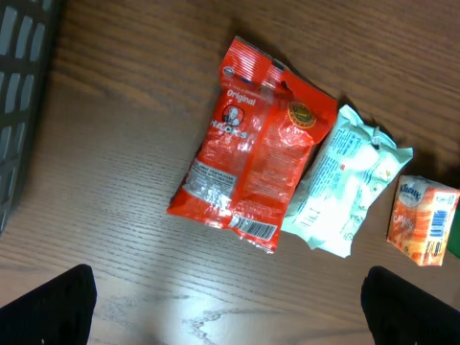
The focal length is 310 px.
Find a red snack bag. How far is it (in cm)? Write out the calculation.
Position in the image: (274, 116)
Edges: (226, 227), (287, 69)
Size in pixels = sqrt((287 - 226)^2 + (227 - 69)^2) = 169 px
Actual size: about 14.9 cm
Depth = focal length * actual size / size in pixels = 310 * 14.9 / 169 = 27.3 cm
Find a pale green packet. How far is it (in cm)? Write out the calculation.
Position in the image: (359, 163)
Edges: (305, 241), (379, 128)
Size in pixels = sqrt((379 - 305)^2 + (241 - 128)^2) = 135 px
Actual size: about 12.8 cm
Depth = focal length * actual size / size in pixels = 310 * 12.8 / 135 = 29.4 cm
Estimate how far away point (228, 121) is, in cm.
25.8
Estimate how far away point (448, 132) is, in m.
0.310
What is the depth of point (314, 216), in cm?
29.2
